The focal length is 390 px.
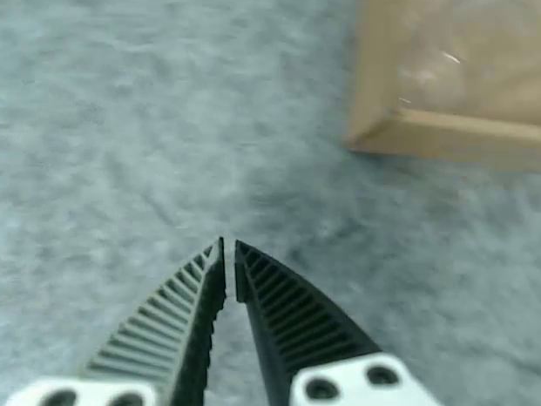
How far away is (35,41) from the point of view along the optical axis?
0.583 feet

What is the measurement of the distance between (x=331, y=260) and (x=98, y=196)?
0.106 meters

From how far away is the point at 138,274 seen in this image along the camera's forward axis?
170 millimetres

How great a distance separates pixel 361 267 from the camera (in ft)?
0.570

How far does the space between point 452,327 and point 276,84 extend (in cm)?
13.3

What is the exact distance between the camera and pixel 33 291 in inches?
6.65

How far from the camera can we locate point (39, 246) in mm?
170

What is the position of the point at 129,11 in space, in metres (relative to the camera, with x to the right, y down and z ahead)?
(-0.064, -0.087, 0.180)

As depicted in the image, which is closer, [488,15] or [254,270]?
[254,270]

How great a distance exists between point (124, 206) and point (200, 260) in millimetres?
68

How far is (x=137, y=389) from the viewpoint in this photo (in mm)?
71

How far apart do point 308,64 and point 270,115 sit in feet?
0.095

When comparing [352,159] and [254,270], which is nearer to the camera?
[254,270]

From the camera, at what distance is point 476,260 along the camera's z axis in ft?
0.576

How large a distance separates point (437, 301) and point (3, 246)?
0.627ft

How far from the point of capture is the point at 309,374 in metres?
0.075

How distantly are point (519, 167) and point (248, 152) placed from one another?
12.2 cm

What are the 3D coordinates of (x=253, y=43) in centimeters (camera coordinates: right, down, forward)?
(-0.8, -7.2, 17.9)

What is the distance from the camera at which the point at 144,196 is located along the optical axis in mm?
172

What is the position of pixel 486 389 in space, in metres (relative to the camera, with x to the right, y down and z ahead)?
(0.096, 0.083, 0.174)

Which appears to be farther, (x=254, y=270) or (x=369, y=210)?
(x=369, y=210)
